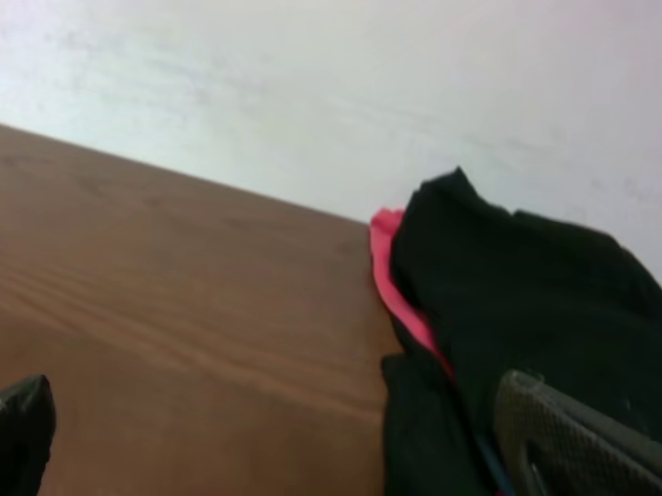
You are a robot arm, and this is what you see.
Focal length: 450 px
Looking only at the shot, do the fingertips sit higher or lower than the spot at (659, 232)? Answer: lower
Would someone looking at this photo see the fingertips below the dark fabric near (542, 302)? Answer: yes
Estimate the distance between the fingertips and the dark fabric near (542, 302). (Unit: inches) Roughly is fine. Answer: 17 inches
